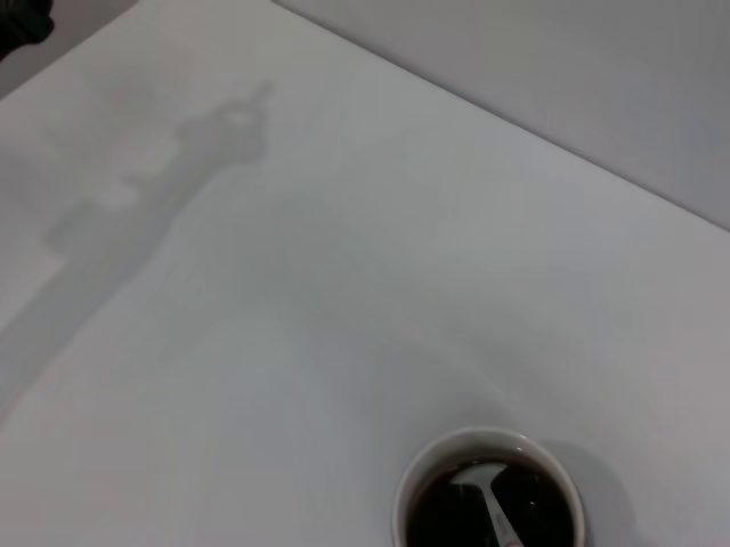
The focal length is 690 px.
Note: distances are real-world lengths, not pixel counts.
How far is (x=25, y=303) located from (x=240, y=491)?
0.238 metres

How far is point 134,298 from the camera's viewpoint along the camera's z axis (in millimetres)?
495

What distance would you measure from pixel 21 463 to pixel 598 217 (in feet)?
1.317

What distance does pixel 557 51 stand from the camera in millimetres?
412

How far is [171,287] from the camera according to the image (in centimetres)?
49.4

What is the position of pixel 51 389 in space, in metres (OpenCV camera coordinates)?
(-0.215, 0.077, 0.467)

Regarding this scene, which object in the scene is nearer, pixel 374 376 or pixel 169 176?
pixel 374 376

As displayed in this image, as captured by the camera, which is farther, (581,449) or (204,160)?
(204,160)

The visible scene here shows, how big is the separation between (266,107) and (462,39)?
18.4 cm

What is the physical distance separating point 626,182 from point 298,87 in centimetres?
28.1

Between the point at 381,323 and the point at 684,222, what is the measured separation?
0.657 feet

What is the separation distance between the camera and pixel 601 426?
14.90 inches

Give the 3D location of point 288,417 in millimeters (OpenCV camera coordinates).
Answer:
(-51, 86, 418)

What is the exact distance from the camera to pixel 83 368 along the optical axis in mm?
471

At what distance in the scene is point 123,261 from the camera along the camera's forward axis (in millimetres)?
518

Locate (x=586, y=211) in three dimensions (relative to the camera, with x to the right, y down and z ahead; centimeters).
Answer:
(14.1, -4.2, 45.7)

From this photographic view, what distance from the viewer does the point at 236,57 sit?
626 millimetres

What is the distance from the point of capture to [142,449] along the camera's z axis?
1.401ft

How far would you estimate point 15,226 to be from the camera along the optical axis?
564 mm

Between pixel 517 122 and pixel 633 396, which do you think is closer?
pixel 633 396

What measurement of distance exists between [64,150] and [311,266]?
0.908 ft
